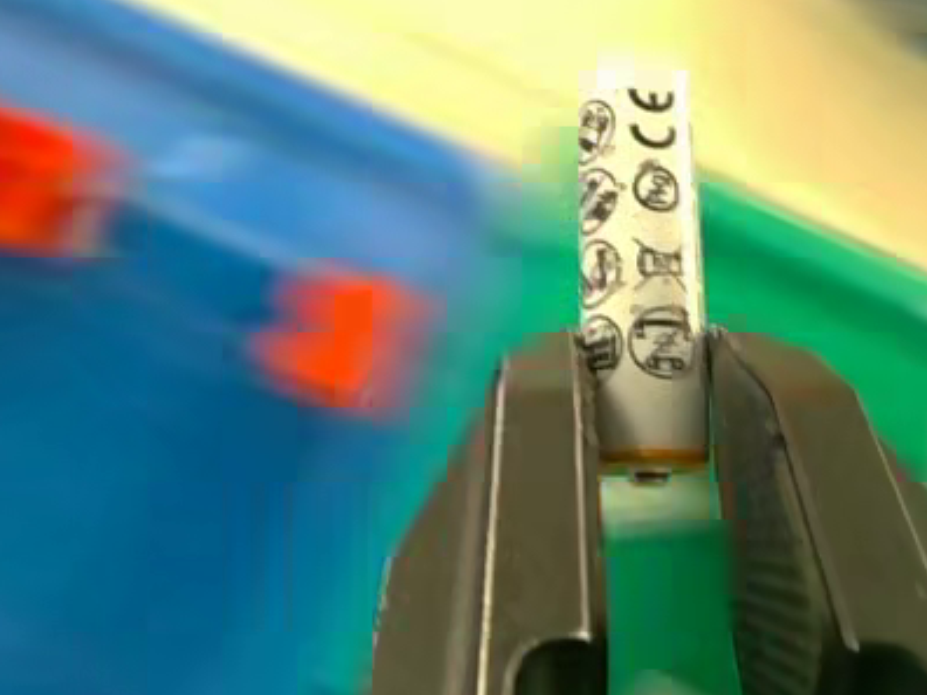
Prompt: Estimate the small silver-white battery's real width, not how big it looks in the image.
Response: 0.5 in

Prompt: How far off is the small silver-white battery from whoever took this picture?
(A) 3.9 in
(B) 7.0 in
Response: A

